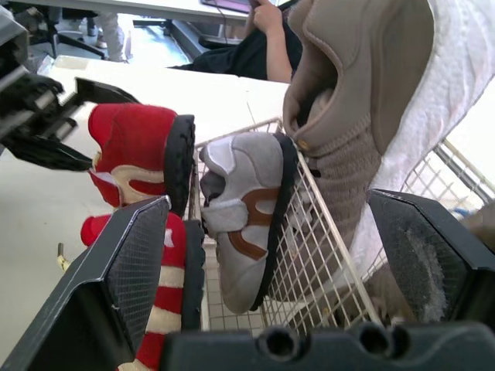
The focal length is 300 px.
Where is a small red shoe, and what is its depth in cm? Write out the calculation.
Pixel: (143, 161)
Opposite edges: (99, 152), (191, 163)
Size in the image = √((191 − 99)² + (163 − 152)²) = 93 px
True size ≈ 6.0 cm
Depth = focal length × true size / size in the image = 300 × 6.0 / 93 = 19.4 cm
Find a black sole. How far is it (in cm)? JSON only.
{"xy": [179, 150], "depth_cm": 19.0}
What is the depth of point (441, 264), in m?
0.065
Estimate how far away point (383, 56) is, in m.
0.157
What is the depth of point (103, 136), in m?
0.194
